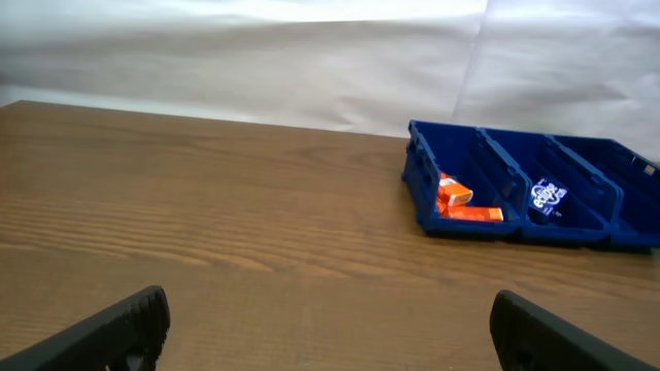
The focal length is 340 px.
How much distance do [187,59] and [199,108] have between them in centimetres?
8.6

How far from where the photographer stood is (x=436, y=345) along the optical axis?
26.8 cm

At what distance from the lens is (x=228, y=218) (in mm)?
379

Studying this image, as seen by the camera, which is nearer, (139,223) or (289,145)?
(139,223)

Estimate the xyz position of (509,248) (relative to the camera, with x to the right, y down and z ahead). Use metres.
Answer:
(0.212, 0.071, 0.376)

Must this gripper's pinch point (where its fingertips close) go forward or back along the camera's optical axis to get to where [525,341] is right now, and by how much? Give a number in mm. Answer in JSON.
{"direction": "back", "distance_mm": 21}

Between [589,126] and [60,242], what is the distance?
31.07 inches

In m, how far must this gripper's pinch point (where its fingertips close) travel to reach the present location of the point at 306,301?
0.207

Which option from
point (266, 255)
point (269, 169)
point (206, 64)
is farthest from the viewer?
point (206, 64)

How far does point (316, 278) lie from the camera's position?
1.035 ft

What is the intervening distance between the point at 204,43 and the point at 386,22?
292 mm

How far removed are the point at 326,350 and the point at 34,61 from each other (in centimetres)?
68.8

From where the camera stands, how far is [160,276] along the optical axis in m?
0.302

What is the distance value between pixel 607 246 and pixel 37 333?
56.8 cm

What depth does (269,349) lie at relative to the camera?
253 mm

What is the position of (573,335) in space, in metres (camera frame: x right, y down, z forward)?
(0.052, 0.031, 0.068)

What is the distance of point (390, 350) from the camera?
0.856 feet

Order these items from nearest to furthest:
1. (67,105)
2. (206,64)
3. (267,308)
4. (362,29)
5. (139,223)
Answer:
(267,308) → (139,223) → (362,29) → (206,64) → (67,105)

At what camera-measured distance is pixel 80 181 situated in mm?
412

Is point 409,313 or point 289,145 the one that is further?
point 289,145

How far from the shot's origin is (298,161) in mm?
504

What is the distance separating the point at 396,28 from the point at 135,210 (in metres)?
0.444

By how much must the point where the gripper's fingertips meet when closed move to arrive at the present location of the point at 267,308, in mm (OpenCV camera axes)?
(-47, 68, 187)

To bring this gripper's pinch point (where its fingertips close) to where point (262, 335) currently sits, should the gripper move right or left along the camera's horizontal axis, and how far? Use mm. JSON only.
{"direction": "left", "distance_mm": 48}

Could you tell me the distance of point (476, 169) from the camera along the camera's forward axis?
444 mm

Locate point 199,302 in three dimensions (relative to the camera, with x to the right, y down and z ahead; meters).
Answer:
(-0.104, 0.099, 0.283)
